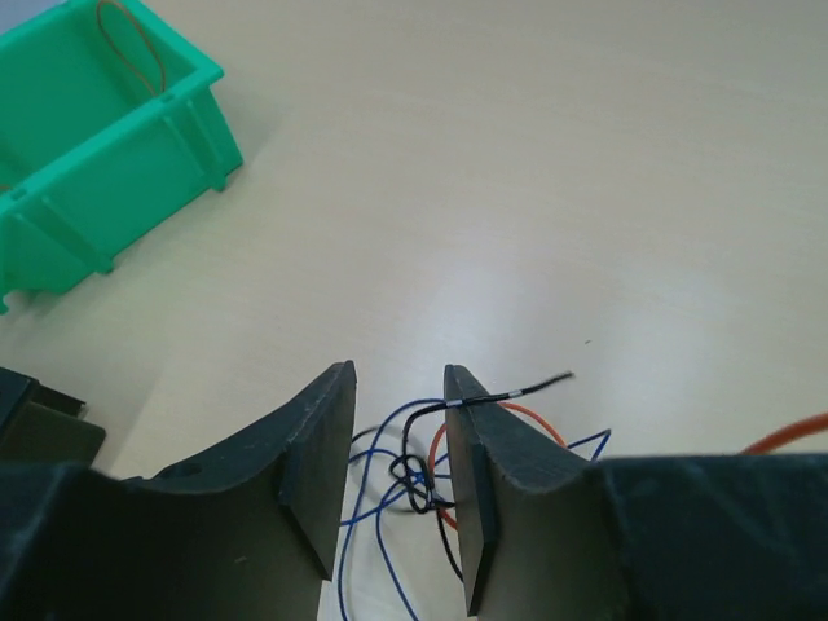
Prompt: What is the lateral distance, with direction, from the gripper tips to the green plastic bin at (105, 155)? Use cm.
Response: 16.0 cm left.

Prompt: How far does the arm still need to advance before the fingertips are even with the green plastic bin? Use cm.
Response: 15.4 cm.

